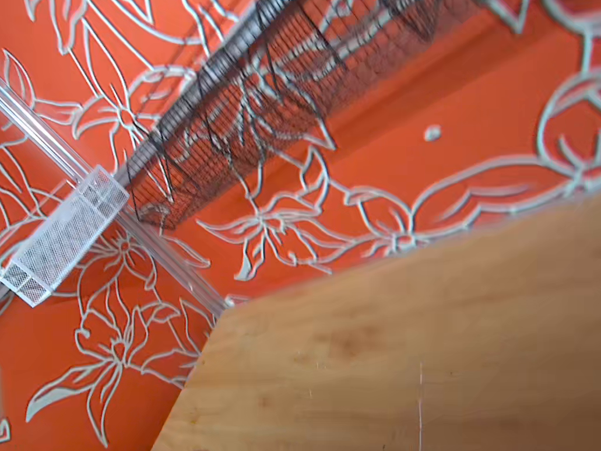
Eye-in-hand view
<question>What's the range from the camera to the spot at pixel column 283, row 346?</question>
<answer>The camera is 69.0 cm from the spot at pixel column 283, row 346.</answer>
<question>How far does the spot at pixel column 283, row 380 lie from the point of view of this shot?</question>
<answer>The depth is 62.6 cm.</answer>
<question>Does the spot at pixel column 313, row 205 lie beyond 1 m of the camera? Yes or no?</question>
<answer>no</answer>
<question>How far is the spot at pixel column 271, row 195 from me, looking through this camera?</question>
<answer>72.7 cm.</answer>
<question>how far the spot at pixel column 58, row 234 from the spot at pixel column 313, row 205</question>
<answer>Close to 46.4 cm.</answer>
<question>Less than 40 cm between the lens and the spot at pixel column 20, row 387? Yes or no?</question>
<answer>no</answer>
